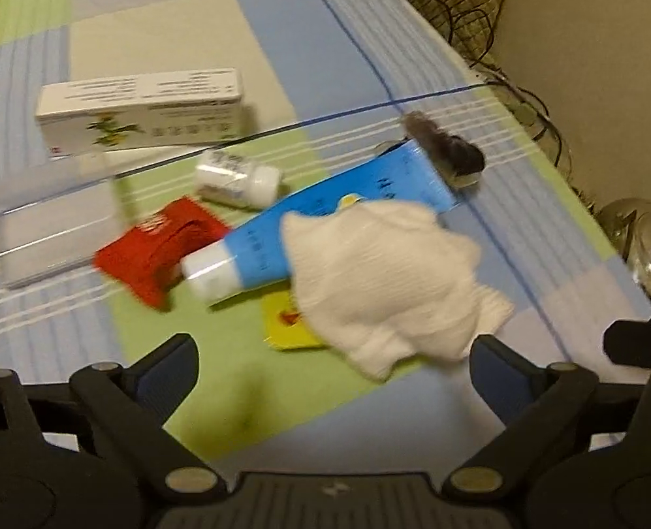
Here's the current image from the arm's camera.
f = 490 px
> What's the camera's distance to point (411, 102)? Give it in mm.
336mm, roughly.
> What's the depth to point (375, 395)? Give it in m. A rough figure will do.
That's 0.23m.
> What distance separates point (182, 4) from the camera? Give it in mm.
Point (182, 4) sits about 352mm away.
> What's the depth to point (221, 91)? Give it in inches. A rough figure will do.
Somewhere near 10in.
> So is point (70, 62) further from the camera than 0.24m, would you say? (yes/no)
yes
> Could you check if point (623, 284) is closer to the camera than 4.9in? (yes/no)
no
